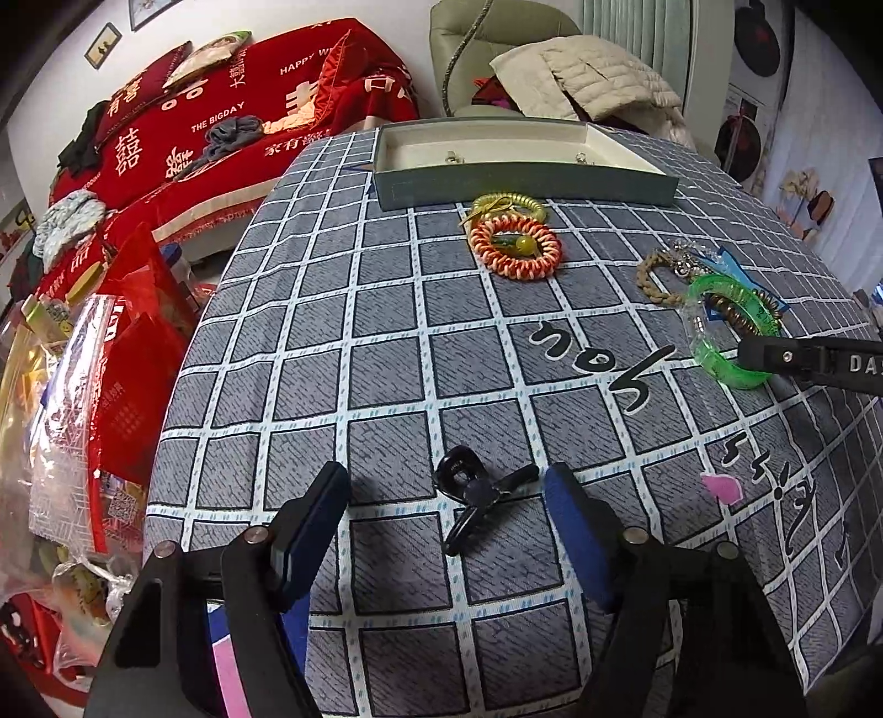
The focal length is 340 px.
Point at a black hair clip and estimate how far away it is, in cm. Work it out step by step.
Pixel: (461, 477)
Opposite edges: (442, 458), (490, 509)
Size in the image = √((490 − 442)² + (509 − 458)²) = 70 px
True size ≈ 2.3 cm
Distance from the camera = focal length × true size ÷ size in the image = 340 × 2.3 ÷ 70 = 11.2 cm
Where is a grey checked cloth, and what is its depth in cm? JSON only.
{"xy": [354, 335], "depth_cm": 17.1}
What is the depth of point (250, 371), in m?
0.161
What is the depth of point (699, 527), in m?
0.102
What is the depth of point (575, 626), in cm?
8.8
